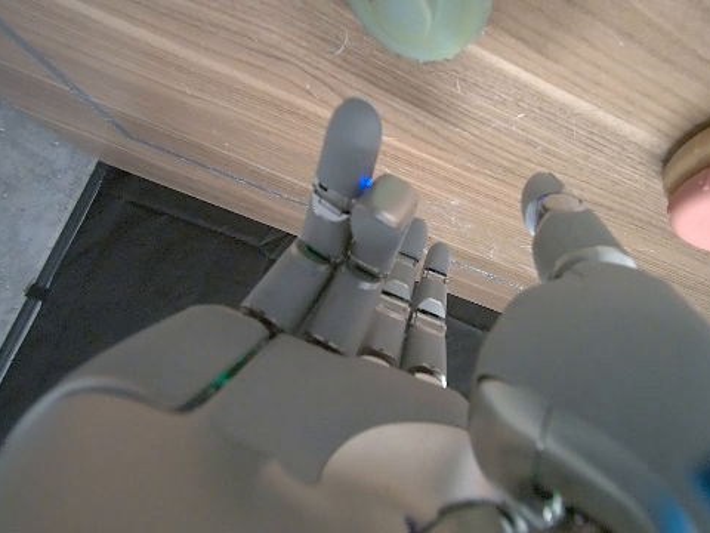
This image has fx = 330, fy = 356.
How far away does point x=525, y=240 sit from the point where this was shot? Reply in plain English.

That's 334 millimetres.

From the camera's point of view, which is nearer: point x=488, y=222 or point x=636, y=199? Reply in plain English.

It looks like point x=636, y=199 is nearer.

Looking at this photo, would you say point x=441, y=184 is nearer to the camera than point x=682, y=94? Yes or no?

no

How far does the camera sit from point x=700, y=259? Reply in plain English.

About 237 millimetres from the camera.

